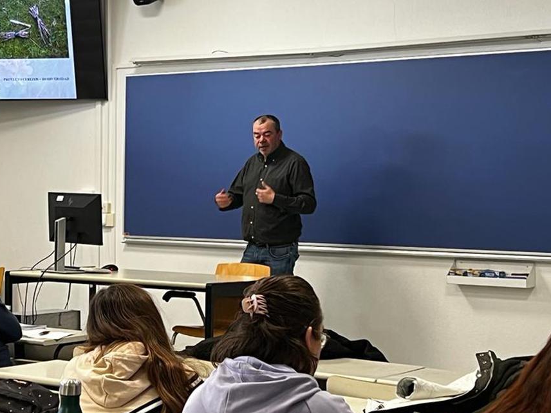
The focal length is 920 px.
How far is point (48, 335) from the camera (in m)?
4.750
